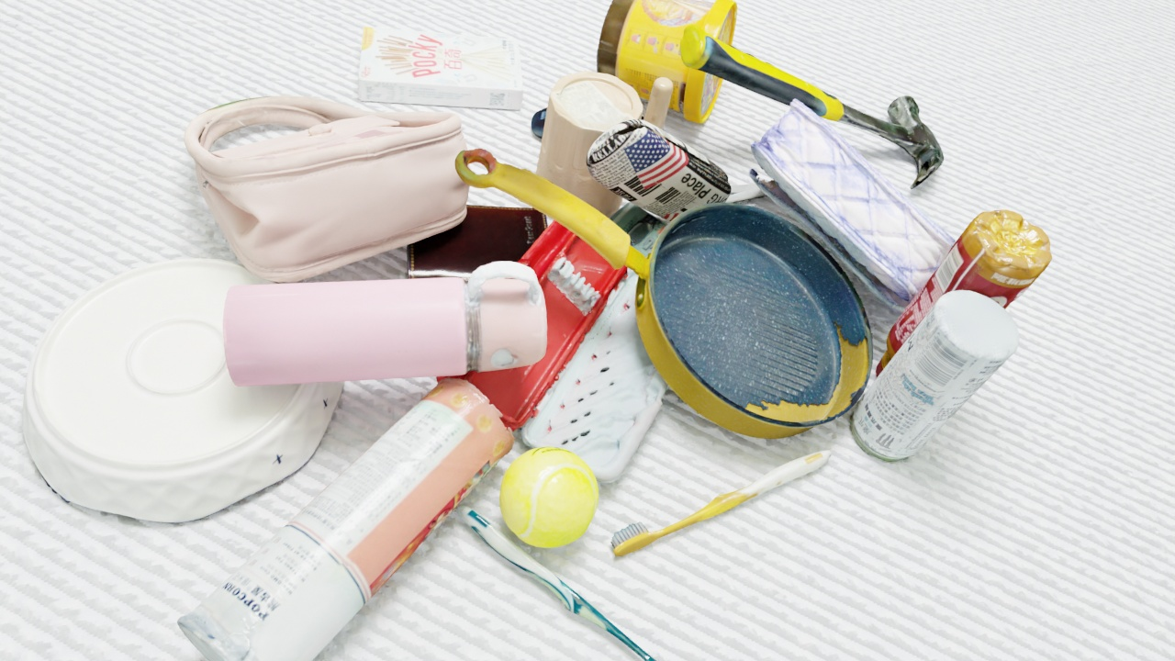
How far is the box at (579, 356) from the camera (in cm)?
64.6
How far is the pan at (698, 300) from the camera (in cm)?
62.7
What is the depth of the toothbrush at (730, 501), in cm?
60.3
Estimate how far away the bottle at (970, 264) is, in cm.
63.3
